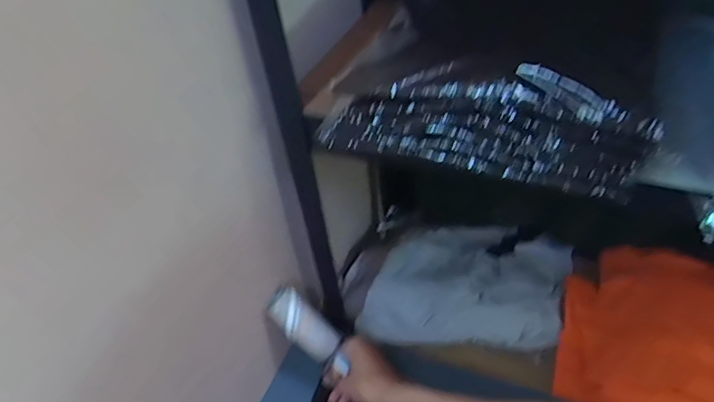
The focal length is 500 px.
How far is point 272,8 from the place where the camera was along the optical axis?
0.456m

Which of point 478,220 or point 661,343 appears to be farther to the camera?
point 478,220

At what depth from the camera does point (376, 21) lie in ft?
1.871

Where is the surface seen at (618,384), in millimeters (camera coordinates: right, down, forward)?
(357, 250, 680)

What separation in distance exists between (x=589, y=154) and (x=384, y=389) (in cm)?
38.4

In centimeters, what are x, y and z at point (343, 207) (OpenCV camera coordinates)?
(-2.8, 1.4, 103.7)

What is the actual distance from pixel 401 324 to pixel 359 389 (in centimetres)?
21.5

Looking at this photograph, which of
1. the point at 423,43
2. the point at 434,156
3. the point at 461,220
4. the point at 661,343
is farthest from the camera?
the point at 461,220

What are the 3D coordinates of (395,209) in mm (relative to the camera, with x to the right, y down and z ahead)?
(78, 17, 1015)

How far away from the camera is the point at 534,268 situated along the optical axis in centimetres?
89.1

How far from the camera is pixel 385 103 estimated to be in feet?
1.395

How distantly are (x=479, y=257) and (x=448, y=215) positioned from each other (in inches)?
4.08

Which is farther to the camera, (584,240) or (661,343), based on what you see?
(584,240)

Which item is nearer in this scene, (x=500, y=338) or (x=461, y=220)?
(x=500, y=338)

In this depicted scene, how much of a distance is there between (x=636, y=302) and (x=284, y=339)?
1.670ft

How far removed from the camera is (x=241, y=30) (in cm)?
50.2

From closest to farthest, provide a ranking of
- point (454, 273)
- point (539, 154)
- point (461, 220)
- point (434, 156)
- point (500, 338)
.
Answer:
point (539, 154) < point (434, 156) < point (500, 338) < point (454, 273) < point (461, 220)

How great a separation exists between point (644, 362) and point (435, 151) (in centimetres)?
47.5

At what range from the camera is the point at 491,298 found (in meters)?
0.811

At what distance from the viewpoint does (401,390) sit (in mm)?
605

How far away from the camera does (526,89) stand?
37.8cm

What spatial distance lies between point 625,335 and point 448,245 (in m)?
0.347

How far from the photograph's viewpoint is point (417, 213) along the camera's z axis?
100.5cm
